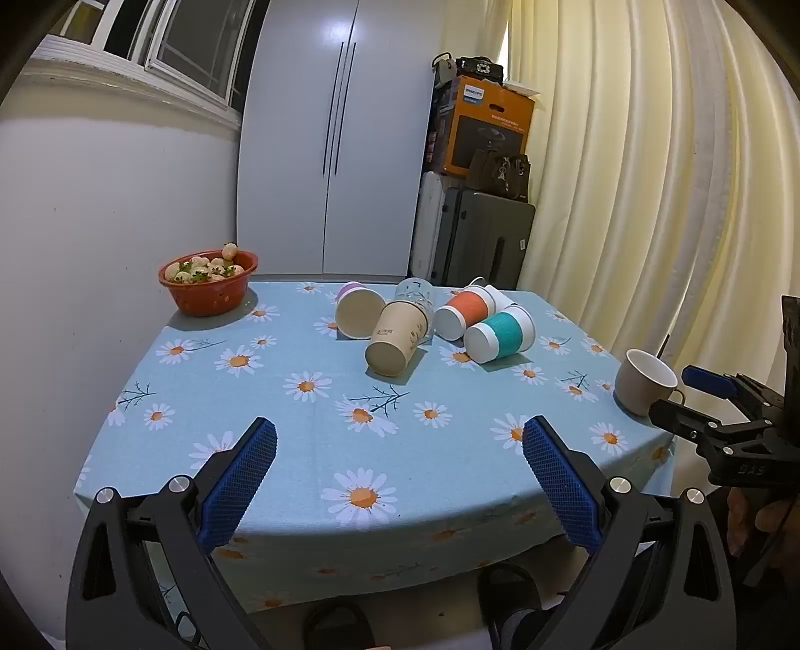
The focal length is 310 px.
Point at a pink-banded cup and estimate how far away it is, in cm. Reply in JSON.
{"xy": [355, 311], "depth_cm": 42.9}
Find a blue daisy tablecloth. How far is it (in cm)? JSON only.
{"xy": [310, 450], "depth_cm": 26.2}
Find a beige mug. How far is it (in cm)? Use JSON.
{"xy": [645, 382], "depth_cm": 32.0}
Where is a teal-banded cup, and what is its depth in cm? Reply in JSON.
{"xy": [500, 334], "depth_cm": 40.9}
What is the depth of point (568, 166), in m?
1.045
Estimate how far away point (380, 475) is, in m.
0.251
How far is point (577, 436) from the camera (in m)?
0.313
